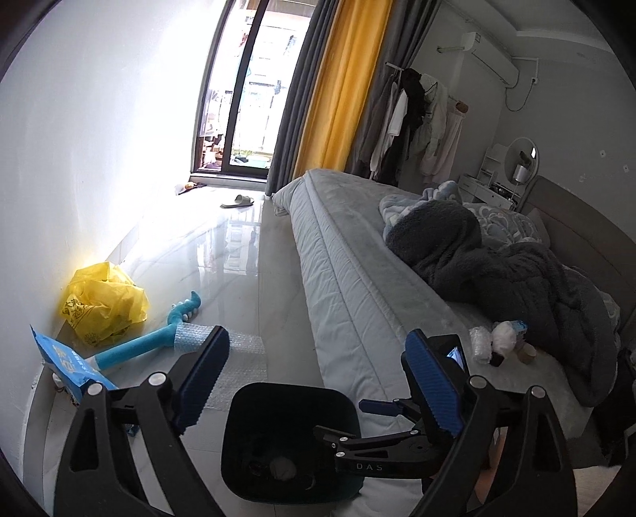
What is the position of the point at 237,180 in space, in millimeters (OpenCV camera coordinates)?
(-680, -716, 1958)

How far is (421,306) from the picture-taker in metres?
0.410

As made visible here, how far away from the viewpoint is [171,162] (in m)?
1.388

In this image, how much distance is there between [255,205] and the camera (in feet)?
5.664

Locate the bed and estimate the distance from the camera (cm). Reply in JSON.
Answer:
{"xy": [350, 271], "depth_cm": 53.1}

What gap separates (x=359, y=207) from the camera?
0.772m

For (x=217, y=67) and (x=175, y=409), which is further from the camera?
(x=217, y=67)

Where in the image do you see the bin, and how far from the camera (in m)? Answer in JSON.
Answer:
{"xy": [254, 398], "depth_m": 0.371}

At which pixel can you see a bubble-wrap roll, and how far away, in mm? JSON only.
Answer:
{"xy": [481, 342], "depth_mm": 311}

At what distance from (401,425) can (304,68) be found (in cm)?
199.0

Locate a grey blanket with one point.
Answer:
(497, 263)

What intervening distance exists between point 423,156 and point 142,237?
2.185m

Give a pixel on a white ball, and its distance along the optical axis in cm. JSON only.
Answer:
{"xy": [503, 332], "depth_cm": 31.5}

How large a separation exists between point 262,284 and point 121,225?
749 mm

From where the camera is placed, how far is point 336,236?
63.7cm

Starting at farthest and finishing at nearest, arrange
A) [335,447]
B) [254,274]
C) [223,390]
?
[254,274]
[223,390]
[335,447]

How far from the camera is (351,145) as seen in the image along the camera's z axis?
1.835m

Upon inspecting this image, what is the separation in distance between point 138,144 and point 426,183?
225.1cm

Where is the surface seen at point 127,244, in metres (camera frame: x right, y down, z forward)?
(-0.927, -0.094, 0.930)

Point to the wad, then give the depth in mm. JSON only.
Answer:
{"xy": [282, 467], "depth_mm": 431}

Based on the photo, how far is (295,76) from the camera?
1.389 m

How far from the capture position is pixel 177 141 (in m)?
1.393

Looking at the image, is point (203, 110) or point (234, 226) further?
point (203, 110)
